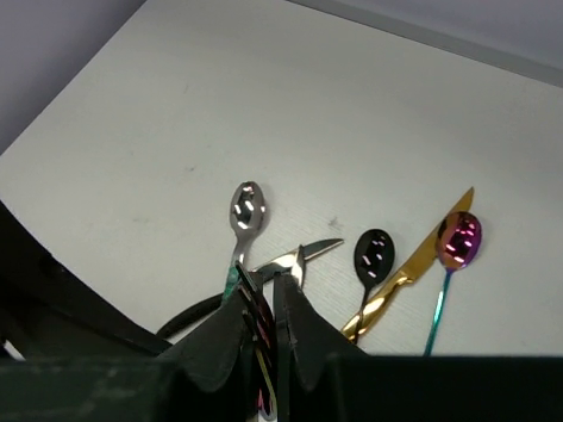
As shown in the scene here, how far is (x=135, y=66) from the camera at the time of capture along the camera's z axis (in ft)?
2.23

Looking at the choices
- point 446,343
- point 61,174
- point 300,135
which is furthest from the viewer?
point 61,174

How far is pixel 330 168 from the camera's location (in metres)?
0.52

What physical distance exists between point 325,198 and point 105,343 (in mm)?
360

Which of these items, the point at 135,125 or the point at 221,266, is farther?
the point at 135,125

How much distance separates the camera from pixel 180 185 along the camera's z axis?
559 millimetres

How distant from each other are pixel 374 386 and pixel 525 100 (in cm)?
54.9

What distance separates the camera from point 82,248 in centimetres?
55.1

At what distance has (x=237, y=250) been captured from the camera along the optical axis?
499 millimetres

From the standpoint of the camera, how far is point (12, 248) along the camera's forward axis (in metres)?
0.15

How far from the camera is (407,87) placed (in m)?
0.55

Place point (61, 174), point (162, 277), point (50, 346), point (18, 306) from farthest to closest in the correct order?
point (61, 174) → point (162, 277) → point (50, 346) → point (18, 306)

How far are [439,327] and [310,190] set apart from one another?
0.633ft

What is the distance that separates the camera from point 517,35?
0.53 meters

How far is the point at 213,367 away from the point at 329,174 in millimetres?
454

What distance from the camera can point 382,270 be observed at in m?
0.44

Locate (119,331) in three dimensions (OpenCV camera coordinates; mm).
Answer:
(-60, 45, 170)

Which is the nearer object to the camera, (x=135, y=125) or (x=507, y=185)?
(x=507, y=185)

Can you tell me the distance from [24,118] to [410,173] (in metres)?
0.58

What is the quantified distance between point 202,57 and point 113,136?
0.16 m

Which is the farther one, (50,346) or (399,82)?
(399,82)

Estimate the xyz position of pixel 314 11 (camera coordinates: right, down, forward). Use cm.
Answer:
(4.5, -27.2, 64.3)

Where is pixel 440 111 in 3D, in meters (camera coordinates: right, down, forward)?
(0.176, -0.110, 0.524)
